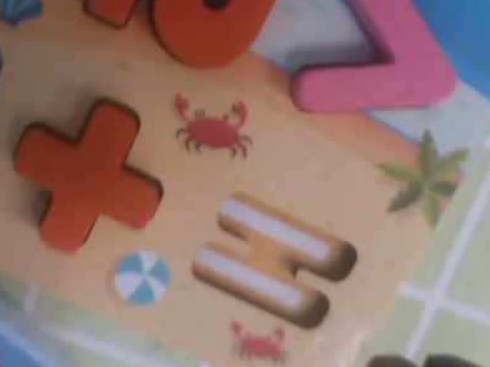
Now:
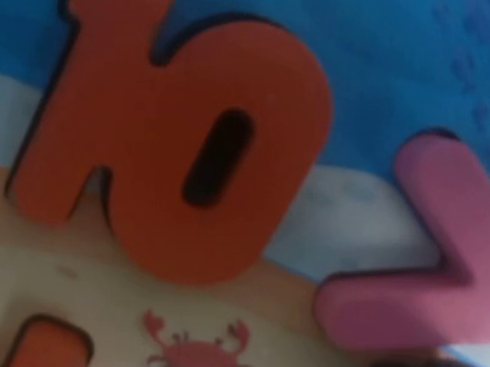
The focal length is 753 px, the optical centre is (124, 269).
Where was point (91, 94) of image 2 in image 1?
out of view
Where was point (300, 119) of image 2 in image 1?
out of view
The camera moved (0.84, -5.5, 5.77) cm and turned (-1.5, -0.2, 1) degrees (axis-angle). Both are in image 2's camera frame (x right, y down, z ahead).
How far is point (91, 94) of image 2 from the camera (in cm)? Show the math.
Same point in image 1: out of view, so can't triangulate
Depth ≈ 11.2 cm
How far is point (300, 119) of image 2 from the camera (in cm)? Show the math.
Same point in image 1: out of view, so can't triangulate
Depth ≈ 11.2 cm
